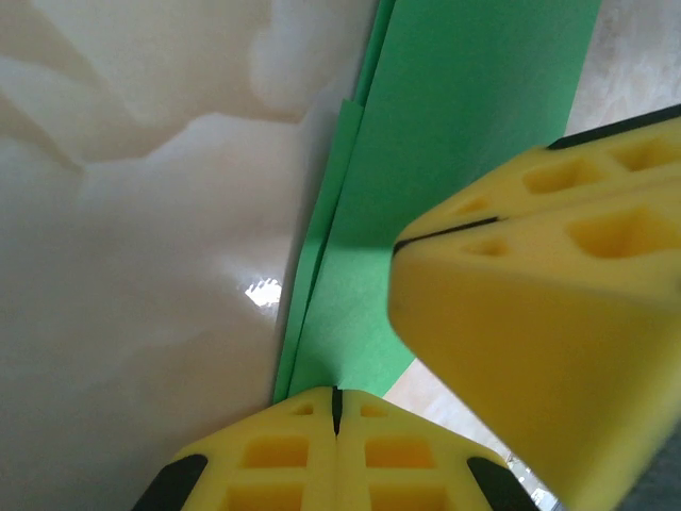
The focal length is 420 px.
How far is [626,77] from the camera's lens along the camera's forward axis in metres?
0.166

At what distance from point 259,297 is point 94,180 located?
0.033 meters

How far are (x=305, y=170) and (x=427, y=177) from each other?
3.3 centimetres

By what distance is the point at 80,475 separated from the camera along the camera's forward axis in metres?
0.063

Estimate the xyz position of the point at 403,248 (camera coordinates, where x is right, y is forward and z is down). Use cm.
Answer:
(1.1, 6.5, -0.2)

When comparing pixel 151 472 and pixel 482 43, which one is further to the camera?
pixel 482 43

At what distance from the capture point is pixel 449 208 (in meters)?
0.070

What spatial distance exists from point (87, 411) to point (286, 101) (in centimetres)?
5.7

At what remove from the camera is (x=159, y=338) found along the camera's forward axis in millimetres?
65

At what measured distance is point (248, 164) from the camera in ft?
0.222

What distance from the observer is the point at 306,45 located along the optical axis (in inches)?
2.72

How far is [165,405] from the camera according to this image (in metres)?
0.069

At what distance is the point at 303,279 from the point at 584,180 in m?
0.052

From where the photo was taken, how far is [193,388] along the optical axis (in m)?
0.072

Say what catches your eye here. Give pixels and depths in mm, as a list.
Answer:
- folded green paper (468, 117): 100 mm

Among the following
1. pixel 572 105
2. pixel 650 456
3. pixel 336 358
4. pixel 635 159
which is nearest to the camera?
pixel 650 456

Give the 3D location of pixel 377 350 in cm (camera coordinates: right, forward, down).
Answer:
(1.1, 10.2, 2.2)

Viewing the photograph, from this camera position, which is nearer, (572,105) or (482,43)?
(482,43)
